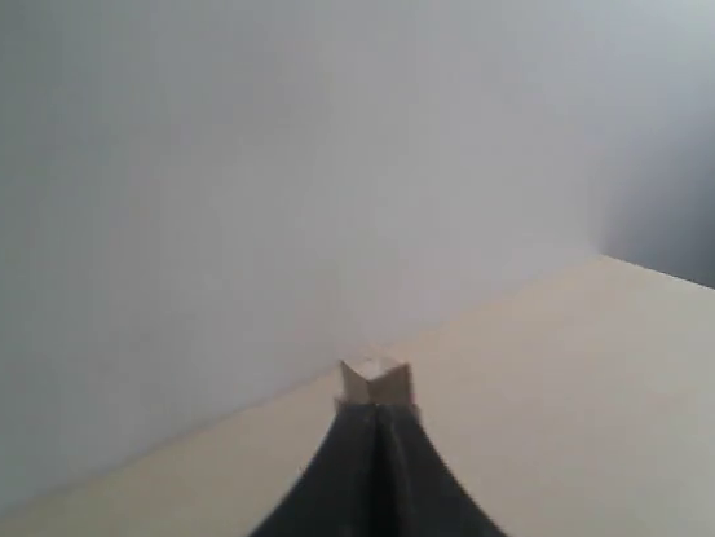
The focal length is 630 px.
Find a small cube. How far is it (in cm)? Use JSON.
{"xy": [375, 381], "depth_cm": 46.3}
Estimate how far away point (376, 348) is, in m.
0.939
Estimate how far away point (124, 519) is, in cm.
67.6
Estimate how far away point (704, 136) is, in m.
1.290
